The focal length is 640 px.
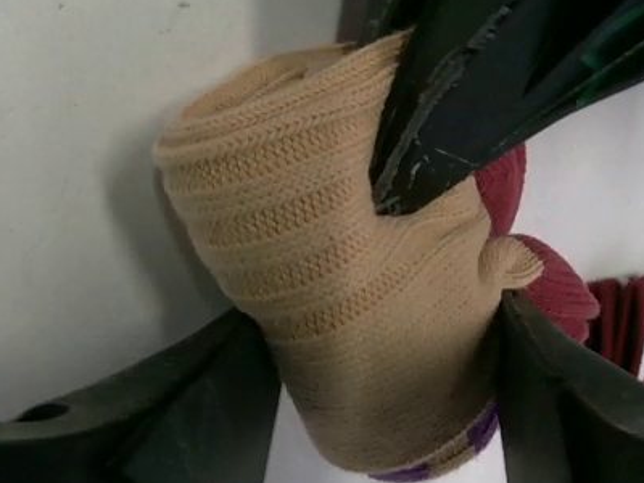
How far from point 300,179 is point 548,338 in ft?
0.162

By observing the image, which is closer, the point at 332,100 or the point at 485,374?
the point at 332,100

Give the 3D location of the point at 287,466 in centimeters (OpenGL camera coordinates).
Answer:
(-0.9, -5.8, -17.0)

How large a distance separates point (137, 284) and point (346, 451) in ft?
0.176

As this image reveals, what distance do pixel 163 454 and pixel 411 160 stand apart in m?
0.061

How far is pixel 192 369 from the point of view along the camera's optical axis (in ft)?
0.318

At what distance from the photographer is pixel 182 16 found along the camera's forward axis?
121 millimetres

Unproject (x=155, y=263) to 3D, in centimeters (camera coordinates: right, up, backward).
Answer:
(-3.3, -0.4, -13.4)

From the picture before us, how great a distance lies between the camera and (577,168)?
0.650 ft

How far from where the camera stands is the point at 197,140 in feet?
0.343

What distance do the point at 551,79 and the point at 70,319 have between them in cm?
10.1

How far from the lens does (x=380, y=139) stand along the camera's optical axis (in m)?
0.111

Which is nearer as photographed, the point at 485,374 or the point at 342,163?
the point at 342,163

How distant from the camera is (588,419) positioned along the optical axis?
7.0 centimetres

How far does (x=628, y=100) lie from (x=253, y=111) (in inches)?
6.07

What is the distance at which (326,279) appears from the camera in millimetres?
110

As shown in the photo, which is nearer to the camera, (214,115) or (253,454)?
(214,115)

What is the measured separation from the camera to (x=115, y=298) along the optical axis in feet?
0.433

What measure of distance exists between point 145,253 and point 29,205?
2.3 cm

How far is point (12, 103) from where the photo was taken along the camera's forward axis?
0.112 meters

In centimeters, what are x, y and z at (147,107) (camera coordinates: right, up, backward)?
(-3.2, 2.5, -12.4)
